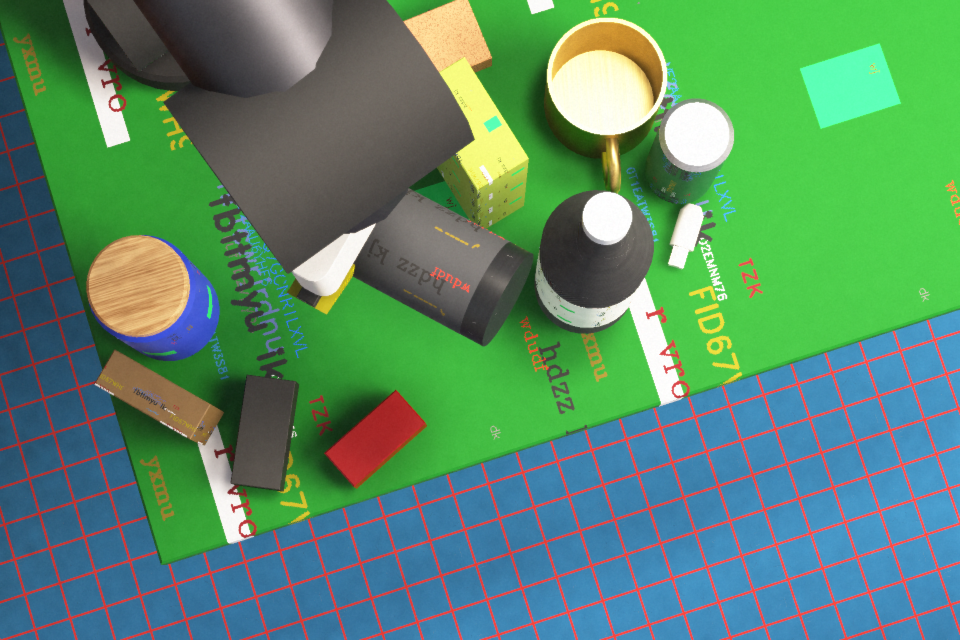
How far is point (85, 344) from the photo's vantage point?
227.0 centimetres

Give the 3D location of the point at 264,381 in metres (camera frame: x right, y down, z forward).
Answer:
(-0.160, 0.046, 1.512)

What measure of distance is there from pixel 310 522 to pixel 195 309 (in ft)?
2.77

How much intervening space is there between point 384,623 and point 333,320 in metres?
0.76

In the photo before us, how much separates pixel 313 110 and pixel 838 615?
141.6 centimetres

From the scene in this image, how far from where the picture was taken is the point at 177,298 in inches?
54.97

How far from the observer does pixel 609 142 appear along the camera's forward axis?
1.49 metres

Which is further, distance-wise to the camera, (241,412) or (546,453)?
(546,453)

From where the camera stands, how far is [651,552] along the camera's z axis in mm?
2240

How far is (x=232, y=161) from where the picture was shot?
96.1cm

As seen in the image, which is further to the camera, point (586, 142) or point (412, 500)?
point (412, 500)

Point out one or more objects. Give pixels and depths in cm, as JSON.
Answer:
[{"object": "mug", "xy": [604, 91], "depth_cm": 156.4}, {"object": "block", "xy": [265, 433], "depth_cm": 150.7}]

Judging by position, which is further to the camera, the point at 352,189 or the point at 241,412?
the point at 241,412

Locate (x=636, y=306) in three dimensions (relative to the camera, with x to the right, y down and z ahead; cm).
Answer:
(11.9, -1.0, 154.8)

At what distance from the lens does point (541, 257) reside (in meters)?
1.37

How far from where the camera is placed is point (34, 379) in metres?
2.27

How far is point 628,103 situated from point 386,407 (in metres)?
0.30

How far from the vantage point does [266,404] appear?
151.0 cm
